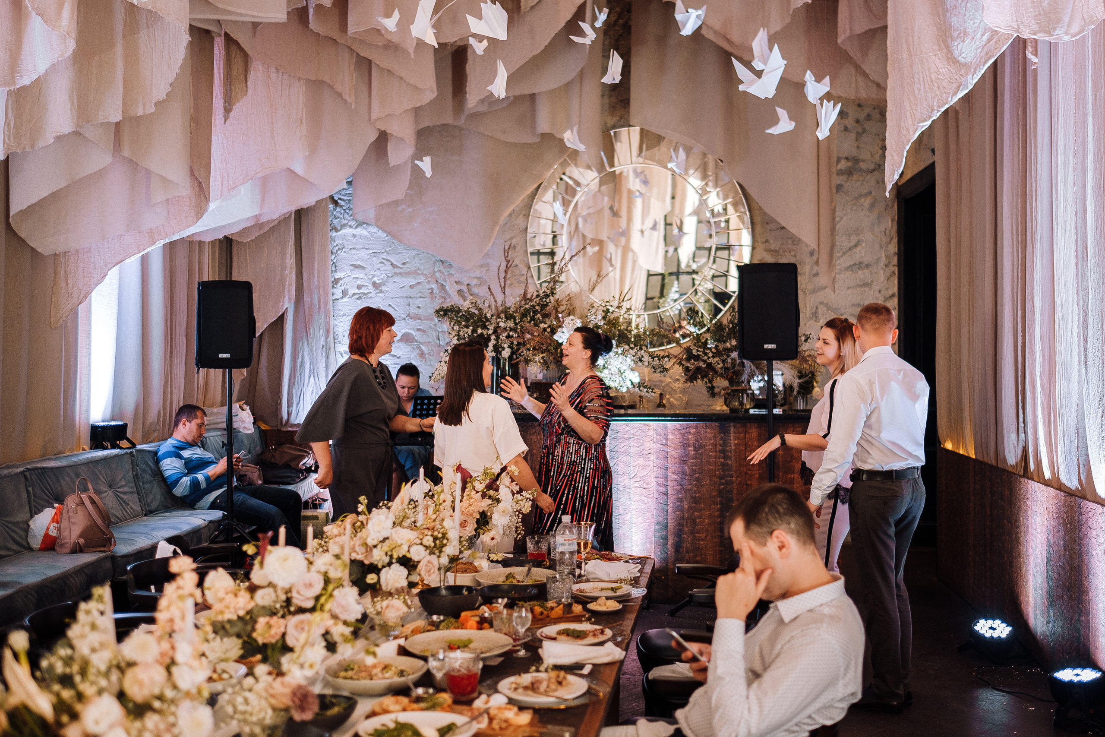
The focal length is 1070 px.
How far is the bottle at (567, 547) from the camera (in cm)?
377.8
